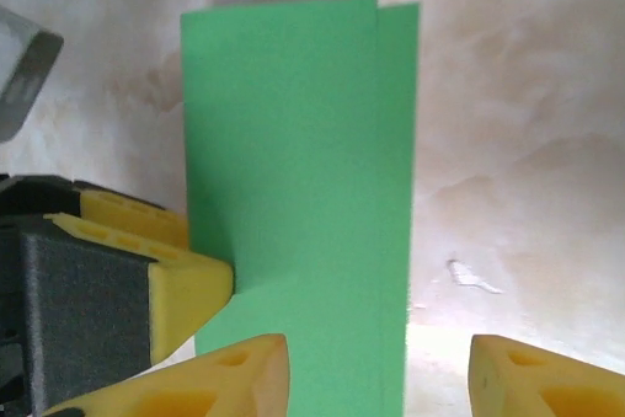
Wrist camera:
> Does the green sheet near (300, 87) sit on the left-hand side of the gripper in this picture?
Yes.
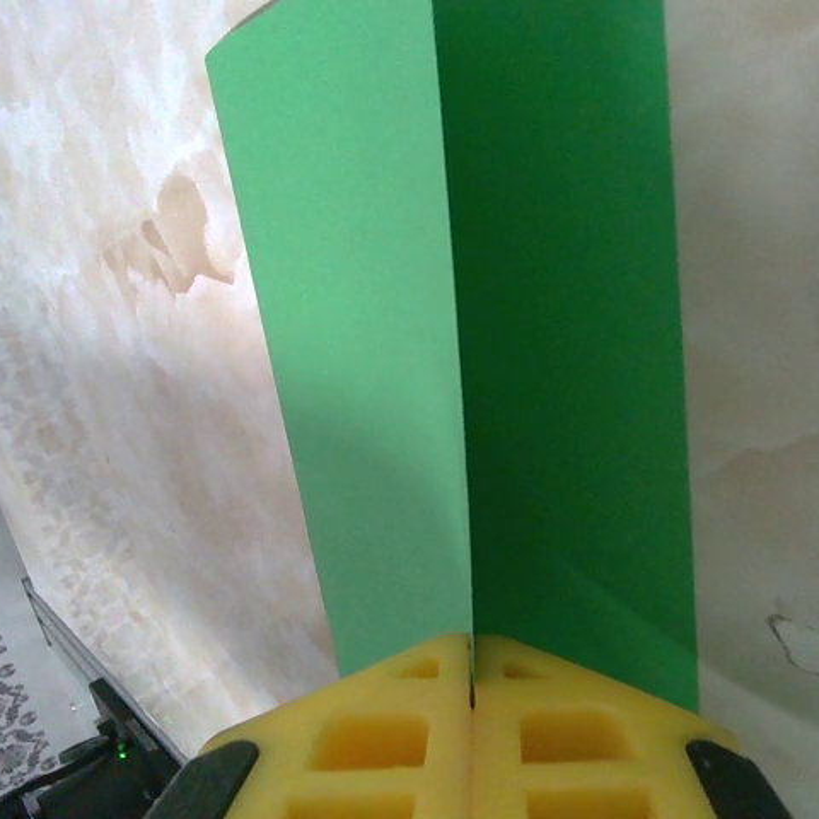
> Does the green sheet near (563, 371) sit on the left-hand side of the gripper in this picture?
No.
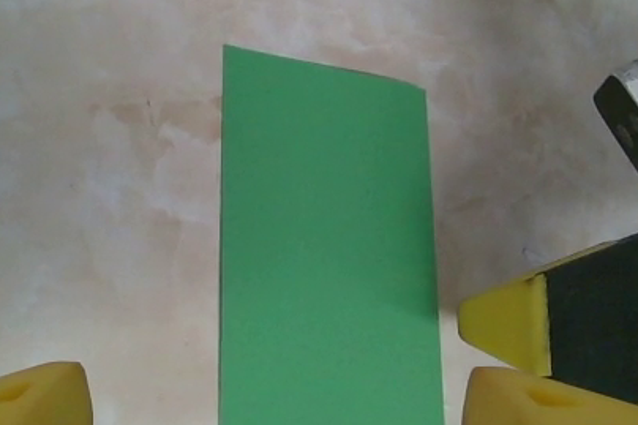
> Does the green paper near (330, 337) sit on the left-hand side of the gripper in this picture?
No.
